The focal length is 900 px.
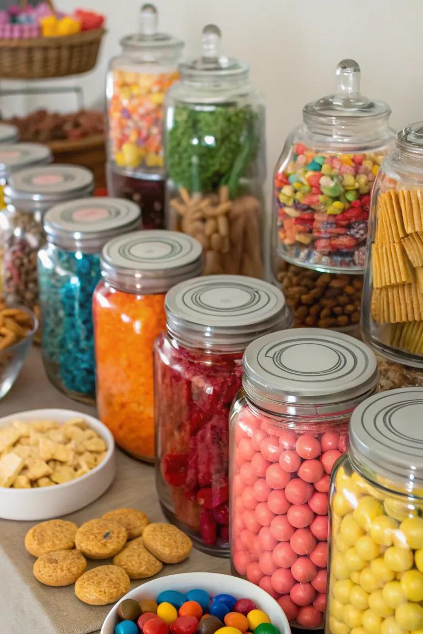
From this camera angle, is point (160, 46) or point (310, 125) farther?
point (160, 46)

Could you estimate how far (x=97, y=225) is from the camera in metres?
1.23

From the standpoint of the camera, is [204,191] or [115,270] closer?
[115,270]

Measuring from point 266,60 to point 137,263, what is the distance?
0.59 metres

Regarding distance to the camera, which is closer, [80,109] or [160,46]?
[160,46]

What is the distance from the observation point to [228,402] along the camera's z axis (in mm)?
935

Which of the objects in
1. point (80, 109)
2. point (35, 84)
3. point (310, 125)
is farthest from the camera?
point (35, 84)

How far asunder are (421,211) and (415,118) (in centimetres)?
38

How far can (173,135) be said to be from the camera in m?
1.30

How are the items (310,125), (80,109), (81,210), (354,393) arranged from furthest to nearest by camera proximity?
(80,109) → (81,210) → (310,125) → (354,393)

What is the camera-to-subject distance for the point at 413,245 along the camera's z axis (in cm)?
91

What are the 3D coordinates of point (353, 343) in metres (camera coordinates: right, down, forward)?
(0.14, 0.03, 0.89)

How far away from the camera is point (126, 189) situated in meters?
1.47

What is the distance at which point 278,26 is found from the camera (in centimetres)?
145

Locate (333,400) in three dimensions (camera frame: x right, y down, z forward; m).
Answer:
(0.11, 0.07, 0.80)

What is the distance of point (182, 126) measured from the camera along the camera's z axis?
1.27m

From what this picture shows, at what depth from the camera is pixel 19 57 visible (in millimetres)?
1710

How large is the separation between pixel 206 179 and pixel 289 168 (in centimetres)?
22

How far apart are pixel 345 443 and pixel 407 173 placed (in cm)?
29

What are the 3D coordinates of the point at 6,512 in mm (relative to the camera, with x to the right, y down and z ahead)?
(-233, 222, 1030)

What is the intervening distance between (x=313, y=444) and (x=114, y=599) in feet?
0.86

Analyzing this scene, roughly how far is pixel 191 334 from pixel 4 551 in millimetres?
315

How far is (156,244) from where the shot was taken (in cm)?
115
